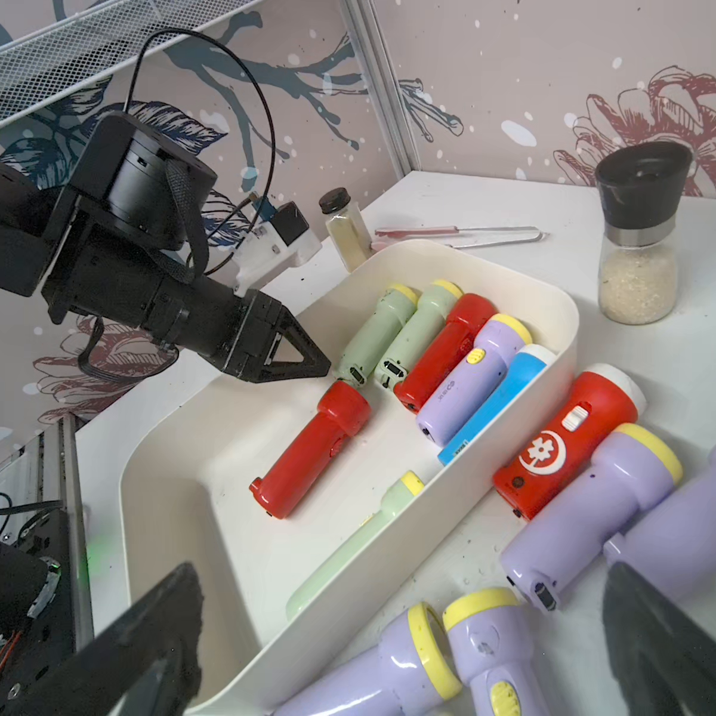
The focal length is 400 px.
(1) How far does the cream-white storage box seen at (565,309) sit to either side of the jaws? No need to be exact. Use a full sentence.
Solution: The left/right gap between the gripper fingers and the cream-white storage box seen at (565,309) measures 0.12 metres right.
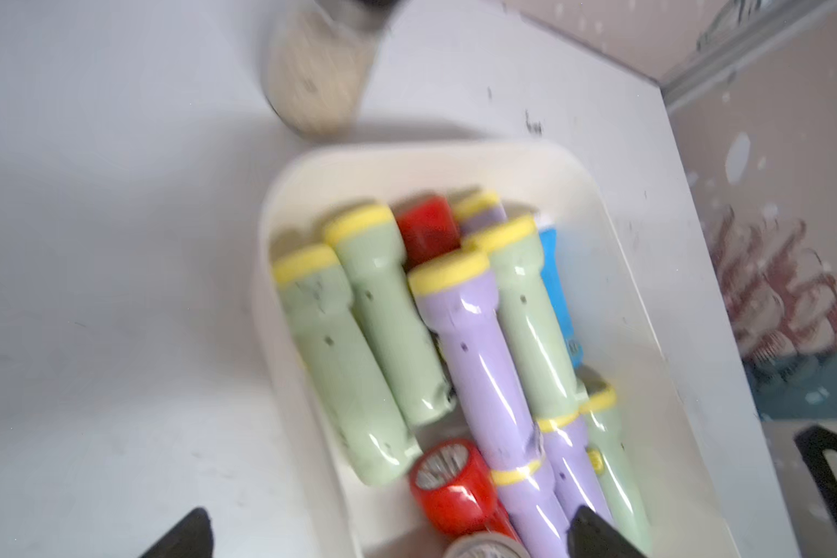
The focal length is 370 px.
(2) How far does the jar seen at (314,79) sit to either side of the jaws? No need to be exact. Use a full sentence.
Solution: The left/right gap between the gripper fingers and the jar seen at (314,79) measures 0.04 metres left.
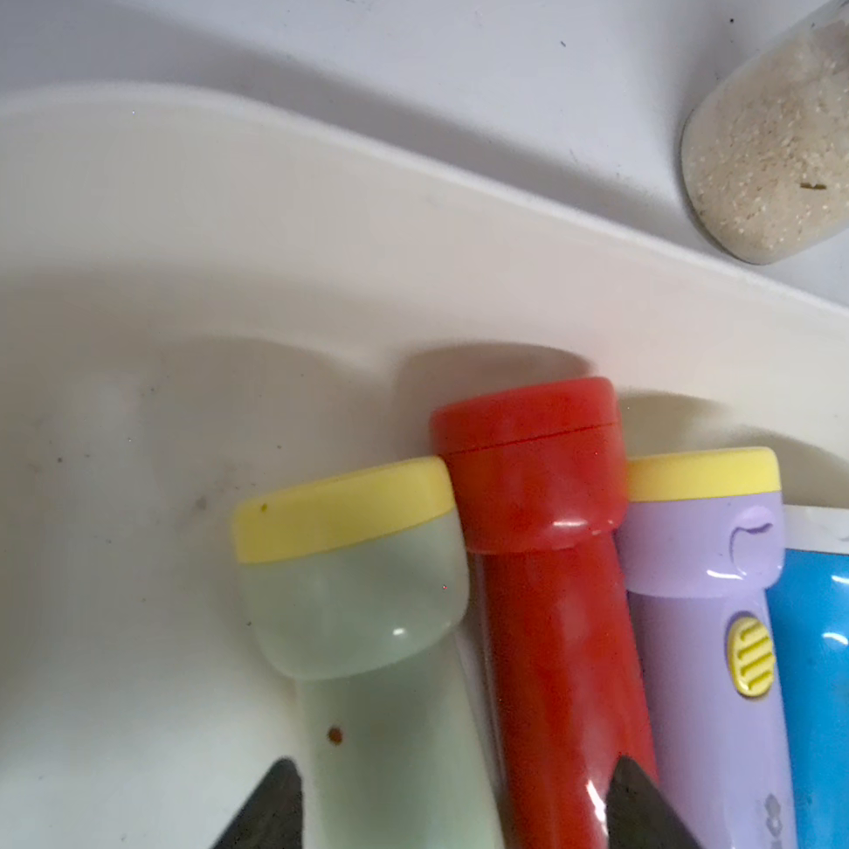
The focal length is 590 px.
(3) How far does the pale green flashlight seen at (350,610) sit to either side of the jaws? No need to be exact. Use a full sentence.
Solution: The left/right gap between the gripper fingers and the pale green flashlight seen at (350,610) measures 0.02 metres left.
